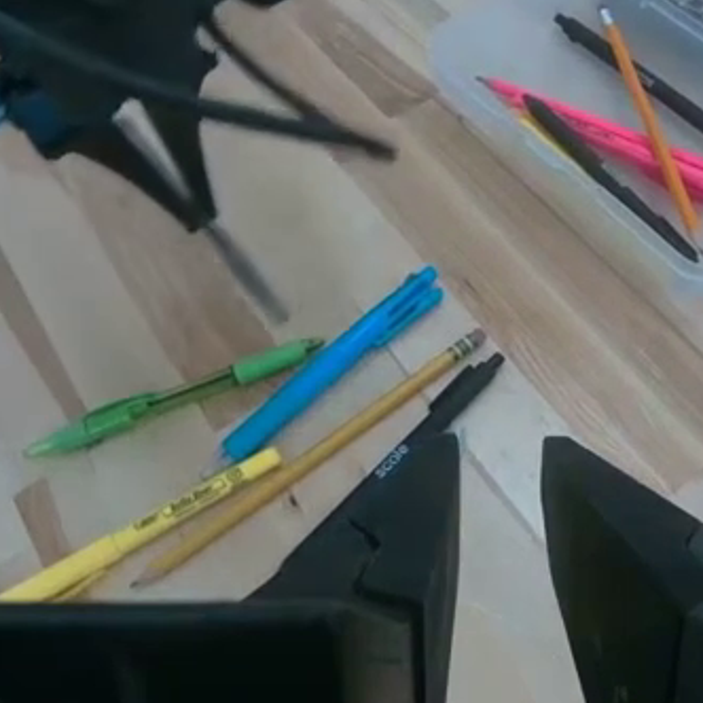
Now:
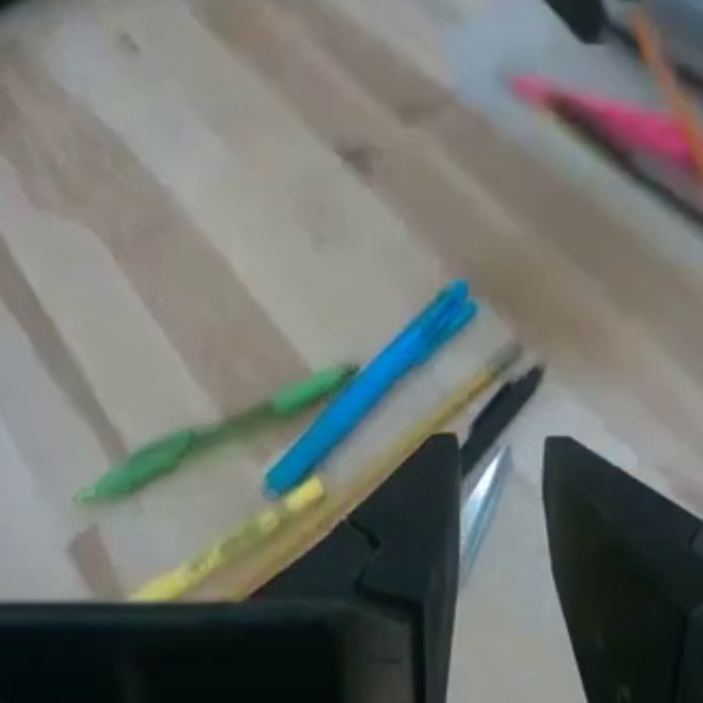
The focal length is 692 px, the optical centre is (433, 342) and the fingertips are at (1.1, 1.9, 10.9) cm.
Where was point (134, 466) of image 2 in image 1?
[89, 425]
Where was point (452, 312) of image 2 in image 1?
[419, 296]
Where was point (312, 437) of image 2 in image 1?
[272, 407]
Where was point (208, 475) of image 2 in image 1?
[164, 437]
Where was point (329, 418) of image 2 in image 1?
[290, 390]
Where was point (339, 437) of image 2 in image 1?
[299, 409]
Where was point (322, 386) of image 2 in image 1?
[286, 359]
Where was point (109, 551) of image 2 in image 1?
[57, 505]
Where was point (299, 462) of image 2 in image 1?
[257, 431]
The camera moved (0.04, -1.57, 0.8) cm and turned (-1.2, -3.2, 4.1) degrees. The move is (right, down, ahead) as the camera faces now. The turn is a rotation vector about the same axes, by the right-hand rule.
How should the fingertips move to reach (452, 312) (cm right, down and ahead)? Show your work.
Match in image 1: (419, 296)
Lens distortion: small
Without the rotation = (419, 296) rotated by (1.2, 3.2, -4.1) degrees = (454, 281)
Parallax in y = 281 - 312 = -31 px
Pixels from centre = 281 - 342 = -61 px
Depth = (focal length * move down - pixels from centre * move ahead) / parallax = (692 * (-1.57) - (-61) * 0.8) / (-31) = (-1086.44 - (-48.8)) / (-31) = -1037.64 / (-31) = 33.5 cm
Right of the camera = (x - centre x) * depth / focal length = (452 - 433) * 33.5 / 692 = 0.9 cm
Down from the camera = (y - centre y) * depth / focal length = (312 - 342) * 33.5 / 692 = -1.5 cm
Offset = (right, down, depth) - fingertips = (0.9, -1.5, 33.5) - (1.1, 1.9, 10.9) = (-0.2, -3.4, 22.6) cm
Between the fingers? no
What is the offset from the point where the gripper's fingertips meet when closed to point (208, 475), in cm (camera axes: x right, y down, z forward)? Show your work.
Match in image 1: (164, 437)
Lens distortion: small
Without the rotation = (164, 437) rotated by (1.2, 3.2, -4.1) degrees = (215, 438)
Parallax in y = 438 - 475 = -37 px
Pixels from centre = 438 - 342 = 96 px
Depth = (focal length * move down - pixels from centre * move ahead) / parallax = (692 * (-1.57) - 96 * 0.8) / (-37) = (-1086.44 - 76.8) / (-37) = -1163.24 / (-37) = 31.4 cm
Right of the camera = (x - centre x) * depth / focal length = (208 - 433) * 31.4 / 692 = -10.2 cm
Down from the camera = (y - centre y) * depth / focal length = (475 - 342) * 31.4 / 692 = 6.0 cm
Offset = (right, down, depth) - fingertips = (-10.2, 6.0, 31.4) - (1.1, 1.9, 10.9) = (-11.3, 4.1, 20.5) cm
Between the fingers? no
